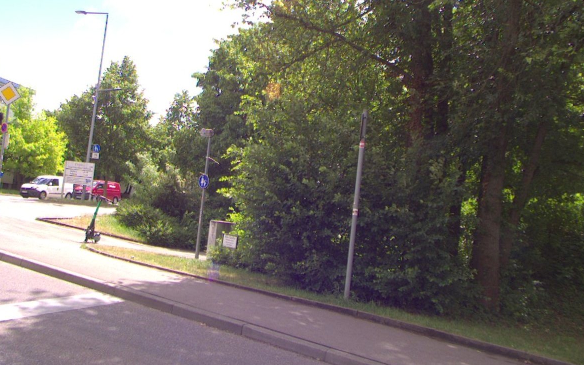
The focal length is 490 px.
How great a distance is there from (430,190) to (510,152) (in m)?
1.75

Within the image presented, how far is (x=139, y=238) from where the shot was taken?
19.0m

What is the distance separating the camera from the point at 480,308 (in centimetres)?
954

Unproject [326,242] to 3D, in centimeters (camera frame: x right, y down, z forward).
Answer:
(60, 105, 916)

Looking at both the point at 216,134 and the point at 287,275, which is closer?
the point at 287,275

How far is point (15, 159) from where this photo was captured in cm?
4316

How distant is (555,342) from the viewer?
8031mm

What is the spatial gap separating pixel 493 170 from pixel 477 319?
98.8 inches

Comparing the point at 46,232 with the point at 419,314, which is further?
the point at 46,232

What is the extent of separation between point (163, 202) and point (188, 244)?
2.36 meters

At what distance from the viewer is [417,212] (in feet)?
29.4

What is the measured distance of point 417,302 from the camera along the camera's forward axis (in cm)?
890

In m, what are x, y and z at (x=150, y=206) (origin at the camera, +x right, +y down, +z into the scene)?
(-6.08, 0.99, 20.52)

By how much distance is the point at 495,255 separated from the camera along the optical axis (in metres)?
9.60

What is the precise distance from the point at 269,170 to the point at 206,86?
1868 centimetres

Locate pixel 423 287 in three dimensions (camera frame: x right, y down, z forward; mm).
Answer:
(2238, 1765, 8930)

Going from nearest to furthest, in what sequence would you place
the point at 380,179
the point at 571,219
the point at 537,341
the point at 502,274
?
the point at 537,341 < the point at 380,179 < the point at 502,274 < the point at 571,219

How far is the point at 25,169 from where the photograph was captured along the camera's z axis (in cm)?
4294

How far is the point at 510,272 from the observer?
402 inches

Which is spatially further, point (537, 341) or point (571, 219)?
point (571, 219)

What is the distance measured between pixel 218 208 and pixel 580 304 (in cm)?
1637

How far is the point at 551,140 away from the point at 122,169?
2198 cm

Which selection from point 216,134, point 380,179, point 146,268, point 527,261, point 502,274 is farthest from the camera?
point 216,134
